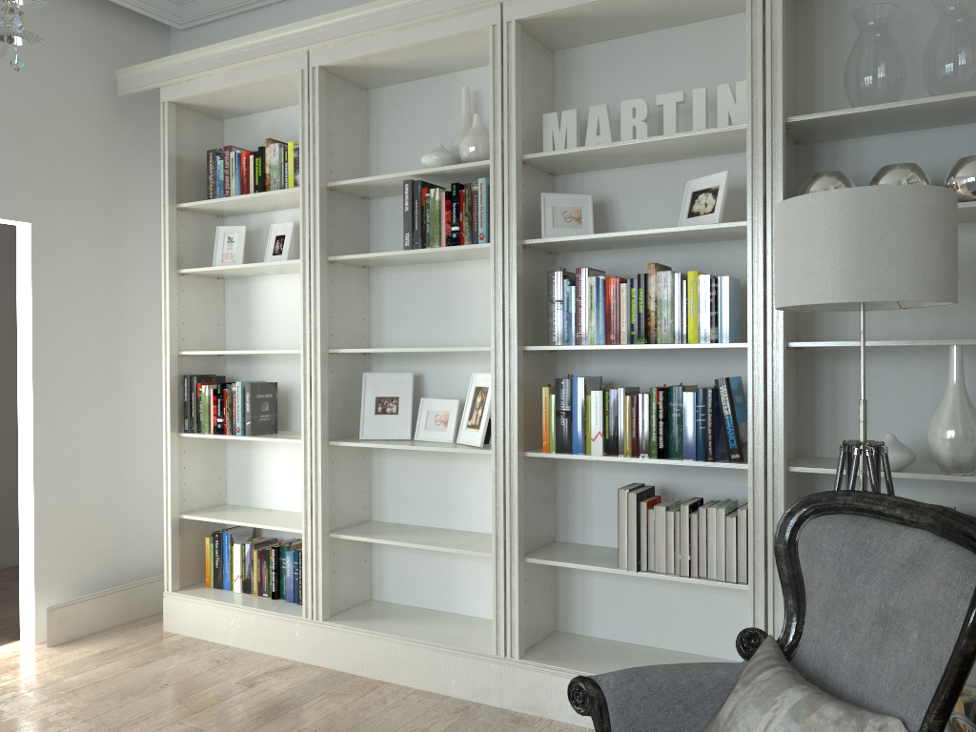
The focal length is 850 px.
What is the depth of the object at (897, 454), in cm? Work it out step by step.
Endpoints: (890, 432), (900, 470)
Physical span ~ 12.3 cm
Apparent span = sqrt((900 - 890)**2 + (470 - 432)**2) = 39 px
Distance from the camera = focal length * physical span / apparent span = 850 * 12.3 / 39 = 268.1 cm
